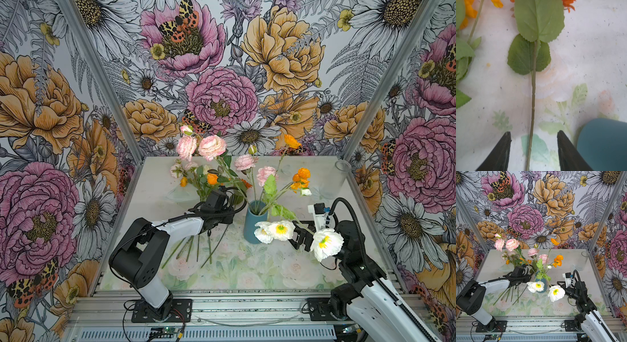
Prompt: In this picture, how far from the camera is the single stem located at (533,94)? Give it in millimetres. Just the number.
Response: 157

